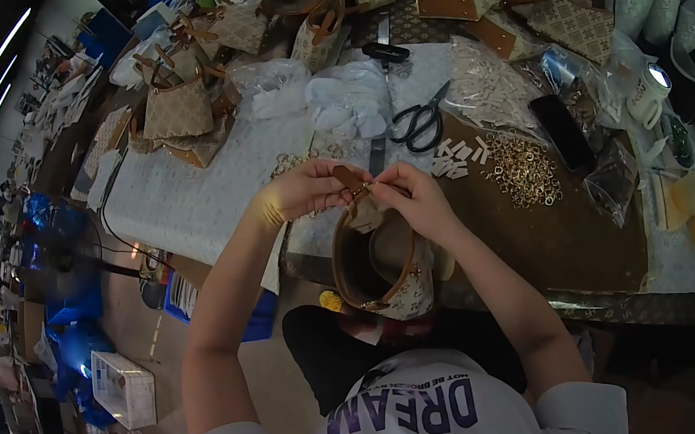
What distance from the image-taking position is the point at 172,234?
649 mm

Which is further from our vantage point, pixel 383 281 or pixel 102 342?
pixel 102 342

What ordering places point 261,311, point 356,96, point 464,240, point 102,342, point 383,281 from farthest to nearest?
point 102,342 → point 261,311 → point 356,96 → point 383,281 → point 464,240

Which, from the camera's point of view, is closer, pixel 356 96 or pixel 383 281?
pixel 383 281

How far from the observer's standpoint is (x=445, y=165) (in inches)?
19.40

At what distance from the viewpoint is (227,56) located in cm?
70.1

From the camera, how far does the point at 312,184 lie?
0.364 m

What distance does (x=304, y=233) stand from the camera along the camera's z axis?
53.3cm

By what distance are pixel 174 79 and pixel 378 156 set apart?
0.636 metres

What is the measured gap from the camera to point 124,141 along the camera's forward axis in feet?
3.063

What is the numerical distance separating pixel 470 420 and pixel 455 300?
23.8 centimetres

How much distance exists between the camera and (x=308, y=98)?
0.550m

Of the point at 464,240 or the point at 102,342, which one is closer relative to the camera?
the point at 464,240

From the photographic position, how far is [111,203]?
80.3 cm

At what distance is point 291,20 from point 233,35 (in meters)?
0.188

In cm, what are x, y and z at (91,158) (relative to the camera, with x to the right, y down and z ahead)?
(-129.5, -29.7, 102.8)

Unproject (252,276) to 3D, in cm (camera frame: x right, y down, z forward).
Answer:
(-12.0, 7.5, 34.8)

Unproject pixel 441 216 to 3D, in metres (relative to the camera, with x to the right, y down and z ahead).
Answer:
(0.112, -0.001, 0.335)

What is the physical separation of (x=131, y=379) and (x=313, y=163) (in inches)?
73.56

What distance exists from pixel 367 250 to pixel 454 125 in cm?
29.4

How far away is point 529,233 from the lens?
41.6 centimetres

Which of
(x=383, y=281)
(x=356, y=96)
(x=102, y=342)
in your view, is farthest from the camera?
(x=102, y=342)

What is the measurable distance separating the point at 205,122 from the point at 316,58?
0.305 m
